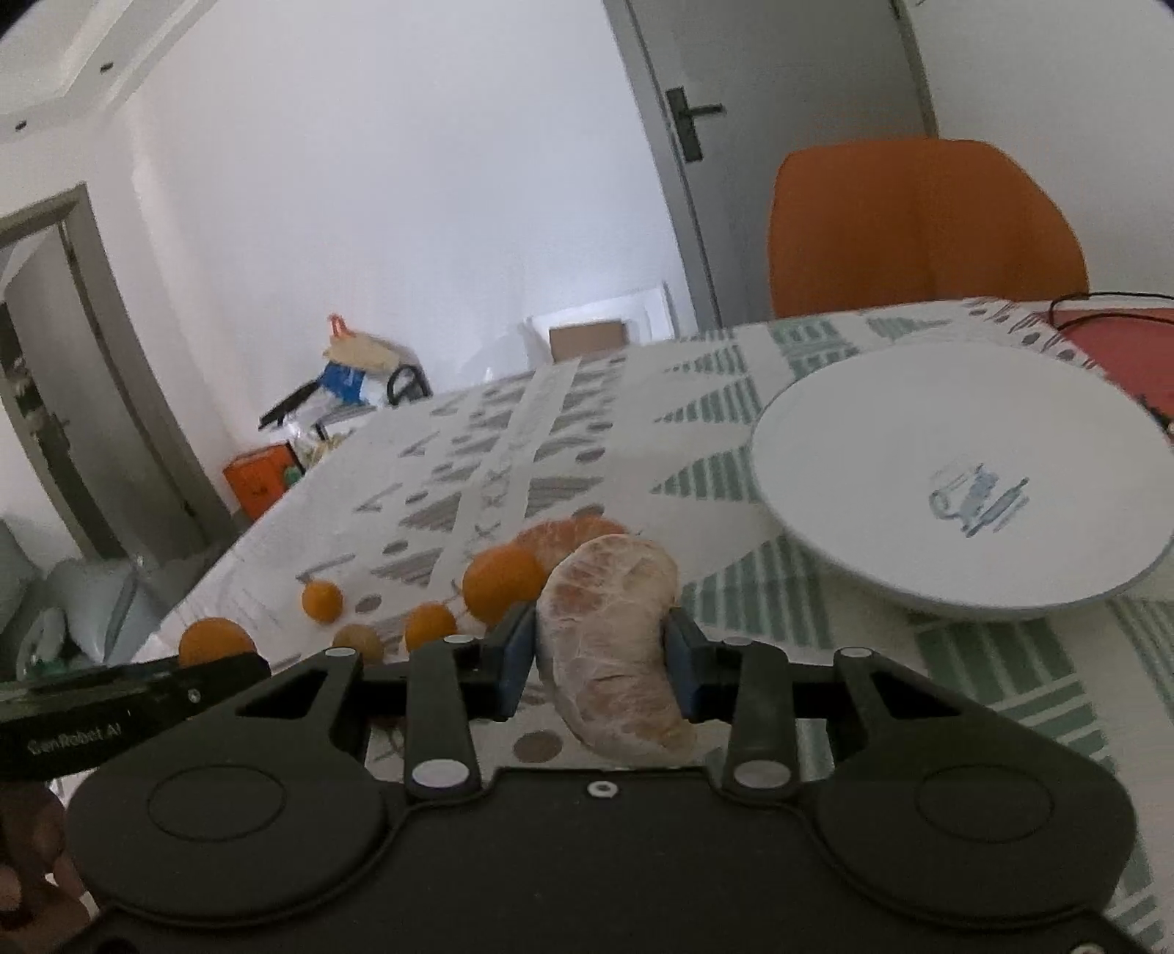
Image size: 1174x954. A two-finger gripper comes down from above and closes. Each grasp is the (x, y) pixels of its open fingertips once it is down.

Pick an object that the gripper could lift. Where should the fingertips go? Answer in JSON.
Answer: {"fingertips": [[301, 610], [346, 604]]}

